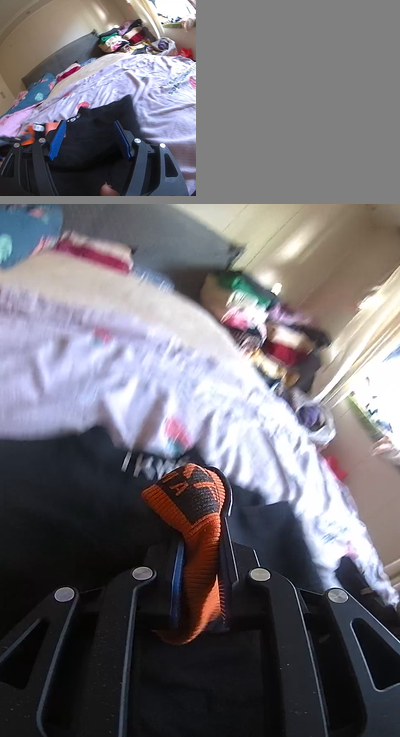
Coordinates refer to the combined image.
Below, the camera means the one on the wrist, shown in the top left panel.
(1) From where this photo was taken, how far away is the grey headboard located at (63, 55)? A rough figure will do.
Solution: About 1.77 metres.
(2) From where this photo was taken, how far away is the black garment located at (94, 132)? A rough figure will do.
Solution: About 0.21 metres.
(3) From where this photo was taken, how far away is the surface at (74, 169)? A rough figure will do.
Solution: About 0.15 metres.
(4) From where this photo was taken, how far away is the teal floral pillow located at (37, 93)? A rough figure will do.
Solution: About 0.91 metres.
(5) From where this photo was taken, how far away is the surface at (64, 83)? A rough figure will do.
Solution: About 1.16 metres.
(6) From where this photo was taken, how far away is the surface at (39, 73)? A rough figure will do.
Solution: About 1.78 metres.
